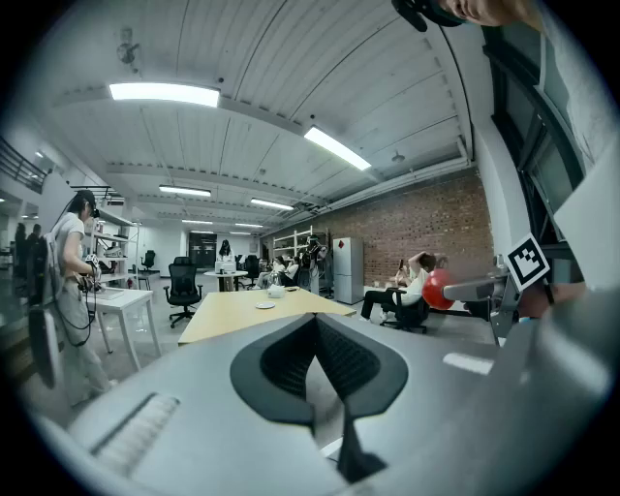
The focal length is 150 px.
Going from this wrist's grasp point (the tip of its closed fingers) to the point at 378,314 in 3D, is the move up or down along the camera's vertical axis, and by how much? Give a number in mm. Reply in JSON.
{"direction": "down", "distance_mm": 1209}

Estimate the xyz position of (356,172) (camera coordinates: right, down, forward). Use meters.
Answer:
(0.959, -1.546, 2.883)

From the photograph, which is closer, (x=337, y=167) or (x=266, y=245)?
(x=337, y=167)

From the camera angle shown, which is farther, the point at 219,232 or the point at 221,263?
the point at 219,232

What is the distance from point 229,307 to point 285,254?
4.916 metres

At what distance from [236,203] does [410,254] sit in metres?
5.006

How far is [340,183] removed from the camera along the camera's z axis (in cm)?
335.5

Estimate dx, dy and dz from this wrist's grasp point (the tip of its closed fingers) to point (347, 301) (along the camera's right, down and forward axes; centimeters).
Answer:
(77.6, 119.8, 290.6)

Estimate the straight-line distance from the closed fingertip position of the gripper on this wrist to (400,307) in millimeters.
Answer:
1878

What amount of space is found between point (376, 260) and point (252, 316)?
295.4 centimetres

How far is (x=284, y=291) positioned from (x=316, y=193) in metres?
3.253

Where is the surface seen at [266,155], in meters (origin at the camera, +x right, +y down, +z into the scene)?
(-0.775, -1.558, 2.258)

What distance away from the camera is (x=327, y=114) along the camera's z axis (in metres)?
1.464

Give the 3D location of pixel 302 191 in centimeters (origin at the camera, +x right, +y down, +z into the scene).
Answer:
(-23.1, -142.9, 376.4)

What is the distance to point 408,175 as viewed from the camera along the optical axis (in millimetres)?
2167

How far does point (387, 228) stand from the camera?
2942mm

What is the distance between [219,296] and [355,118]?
256.1 centimetres

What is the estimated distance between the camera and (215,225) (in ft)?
16.283

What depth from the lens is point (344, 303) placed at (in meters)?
3.076

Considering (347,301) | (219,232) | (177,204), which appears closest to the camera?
(347,301)

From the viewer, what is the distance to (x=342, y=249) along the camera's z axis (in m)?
3.217

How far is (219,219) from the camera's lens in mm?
4925

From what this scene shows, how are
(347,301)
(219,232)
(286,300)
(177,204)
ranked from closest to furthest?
(286,300), (347,301), (177,204), (219,232)

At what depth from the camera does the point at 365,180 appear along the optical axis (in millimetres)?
3168

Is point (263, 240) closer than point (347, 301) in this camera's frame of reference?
No

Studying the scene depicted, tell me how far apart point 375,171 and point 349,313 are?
2.875m

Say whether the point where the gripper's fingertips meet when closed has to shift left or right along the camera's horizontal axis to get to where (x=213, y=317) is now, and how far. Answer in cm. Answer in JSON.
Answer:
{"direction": "left", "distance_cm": 60.4}
